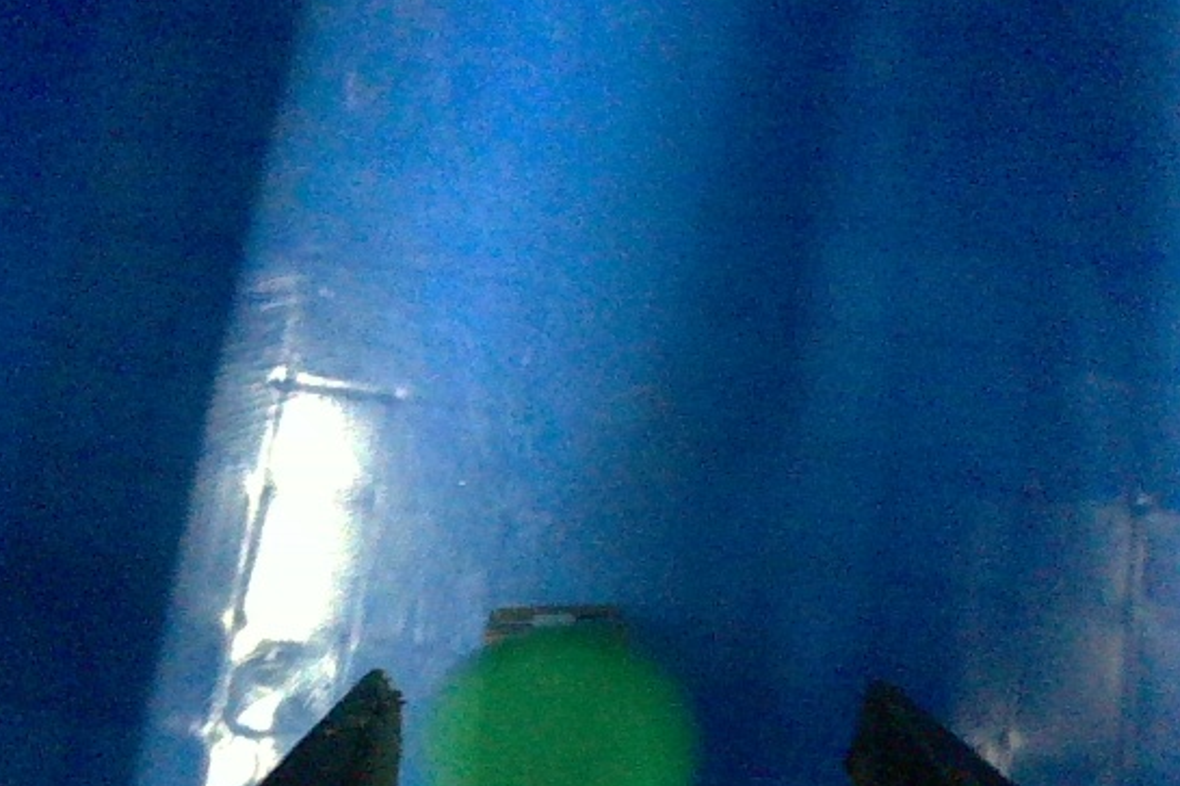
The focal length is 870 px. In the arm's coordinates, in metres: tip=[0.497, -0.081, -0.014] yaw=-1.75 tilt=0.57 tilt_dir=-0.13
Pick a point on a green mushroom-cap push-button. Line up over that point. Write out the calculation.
Green mushroom-cap push-button: pixel (561, 752)
Where the gripper would land: (613, 680)
Offset right in the picture ≈ -0.006 m
Offset up in the picture ≈ -0.009 m
Picture right, in the arm's axes = (cos(yaw), sin(yaw)) = (cos(-1.75), sin(-1.75)) = (-0.178, -0.984)
Picture up, in the arm's axes = (-sin(yaw), cos(yaw)) = (0.984, -0.178)
Move = offset right × picture right + offset up × picture up = -0.006 × (-0.178, -0.984) + (-0.009) × (0.984, -0.178) = (-0.008, 0.008) m
Goal = tip + move = (0.497, -0.081) + (-0.008, 0.008) = (0.489, -0.073) m
Distance to move = √((-0.008)² + 0.008²) = 0.011 m
Lined up to begin with (within 0.02 m)? 0.011 < 0.02, so yes
